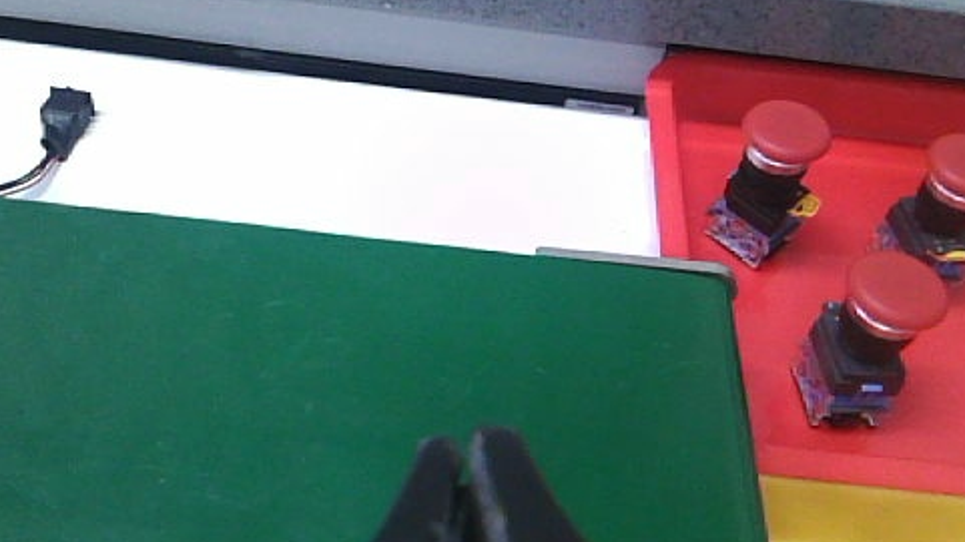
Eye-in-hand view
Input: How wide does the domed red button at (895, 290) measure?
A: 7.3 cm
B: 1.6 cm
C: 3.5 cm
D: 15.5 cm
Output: C
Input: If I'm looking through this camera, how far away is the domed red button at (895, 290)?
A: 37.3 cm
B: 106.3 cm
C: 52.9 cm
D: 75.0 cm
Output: A
